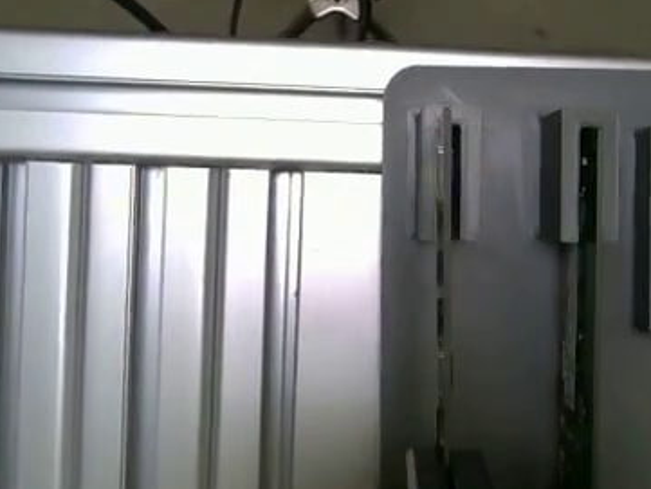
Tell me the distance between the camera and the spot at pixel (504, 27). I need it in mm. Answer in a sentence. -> The distance between the lens and the spot at pixel (504, 27) is 1028 millimetres.
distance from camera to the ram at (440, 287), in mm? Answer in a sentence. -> The camera depth at the ram at (440, 287) is 198 millimetres.
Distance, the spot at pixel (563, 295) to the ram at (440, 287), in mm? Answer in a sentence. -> Measured point to point, the spot at pixel (563, 295) and the ram at (440, 287) are 35 millimetres apart.
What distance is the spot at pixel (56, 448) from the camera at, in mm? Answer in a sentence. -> The spot at pixel (56, 448) has a depth from the camera of 218 millimetres.
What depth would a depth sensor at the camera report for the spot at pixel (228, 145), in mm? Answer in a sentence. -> From where the picture was taken, the spot at pixel (228, 145) is about 211 millimetres away.
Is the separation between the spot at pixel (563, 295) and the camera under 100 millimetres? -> No
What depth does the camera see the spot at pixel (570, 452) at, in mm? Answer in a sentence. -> The camera depth at the spot at pixel (570, 452) is 194 millimetres.
